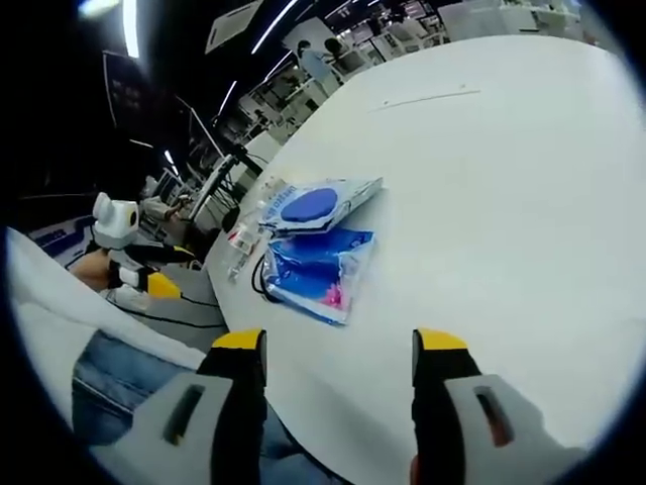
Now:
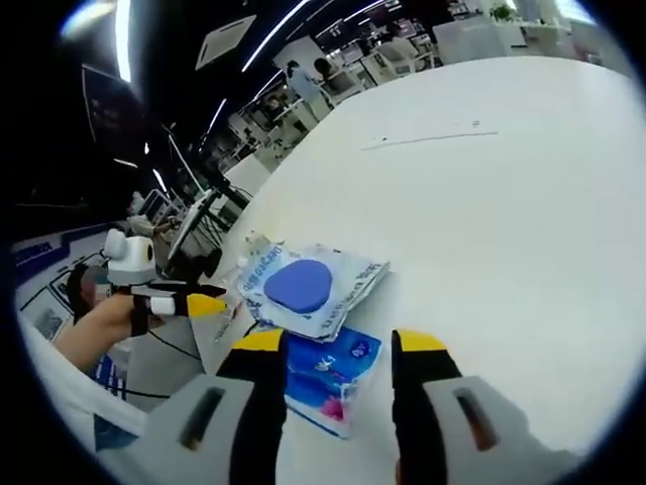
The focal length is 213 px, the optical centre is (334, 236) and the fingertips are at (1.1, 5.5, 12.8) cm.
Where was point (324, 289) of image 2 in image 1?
[330, 203]
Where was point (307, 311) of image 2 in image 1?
[314, 218]
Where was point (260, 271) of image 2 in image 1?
[278, 204]
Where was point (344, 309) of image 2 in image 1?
[344, 207]
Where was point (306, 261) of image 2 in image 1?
[317, 190]
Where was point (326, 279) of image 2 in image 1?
[332, 197]
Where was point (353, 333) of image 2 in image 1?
[353, 233]
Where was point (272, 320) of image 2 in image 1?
[286, 228]
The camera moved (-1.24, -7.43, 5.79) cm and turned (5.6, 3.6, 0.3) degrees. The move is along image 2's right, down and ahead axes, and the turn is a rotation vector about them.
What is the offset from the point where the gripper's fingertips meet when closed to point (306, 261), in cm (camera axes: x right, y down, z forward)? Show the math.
In image 1: (317, 190)
Lens distortion: small
Corrected for the turn = (317, 190) rotated by (-5.6, -3.6, -0.3) degrees = (304, 211)
Shift in y = 211 - 261 = -50 px
Pixels from centre = 211 - 236 = -25 px
Depth = (focal length * move down - pixels from centre * move ahead) / shift = (213 * (-7.43) - (-25) * 5.79) / (-50) = (-1582.59 - (-144.75)) / (-50) = -1437.84 / (-50) = 28.8 cm
Right of the camera = (x - centre x) * depth / focal length = (306 - 334) * 28.8 / 213 = -3.8 cm
Down from the camera = (y - centre y) * depth / focal length = (261 - 236) * 28.8 / 213 = 3.4 cm
From the fingertips = (right, down, depth) - fingertips = (-3.8, 3.4, 28.8) - (1.1, 5.5, 12.8) = (-4.9, -2.1, 16.0) cm
Is that point where the fingertips would close? no
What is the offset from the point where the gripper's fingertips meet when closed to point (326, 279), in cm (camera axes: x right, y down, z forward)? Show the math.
In image 1: (332, 197)
Lens distortion: small
Corrected for the turn = (332, 197) rotated by (-5.6, -3.6, -0.3) degrees = (319, 218)
Shift in y = 218 - 279 = -61 px
Pixels from centre = 218 - 236 = -18 px
Depth = (focal length * move down - pixels from centre * move ahead) / shift = (213 * (-7.43) - (-18) * 5.79) / (-61) = (-1582.59 - (-104.22)) / (-61) = -1478.37 / (-61) = 24.2 cm
Right of the camera = (x - centre x) * depth / focal length = (326 - 334) * 24.2 / 213 = -0.9 cm
Down from the camera = (y - centre y) * depth / focal length = (279 - 236) * 24.2 / 213 = 4.9 cm
From the fingertips = (right, down, depth) - fingertips = (-0.9, 4.9, 24.2) - (1.1, 5.5, 12.8) = (-2.0, -0.6, 11.4) cm
Is that point where the fingertips would close? no
